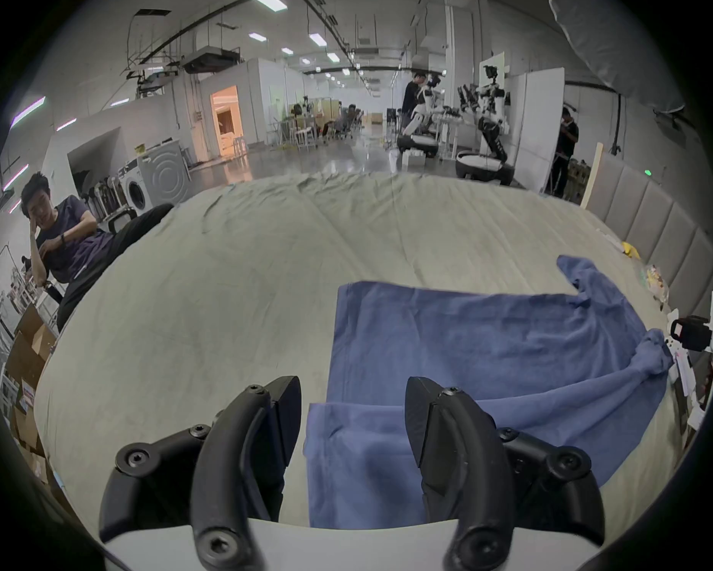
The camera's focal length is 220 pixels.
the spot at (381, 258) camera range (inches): 13.7
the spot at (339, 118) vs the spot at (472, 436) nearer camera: spot at (472, 436)
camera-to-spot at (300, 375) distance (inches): 8.2
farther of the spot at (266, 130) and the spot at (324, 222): spot at (266, 130)
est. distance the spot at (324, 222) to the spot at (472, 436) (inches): 17.3
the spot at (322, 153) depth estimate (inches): 147.3
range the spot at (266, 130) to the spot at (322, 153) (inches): 114.6
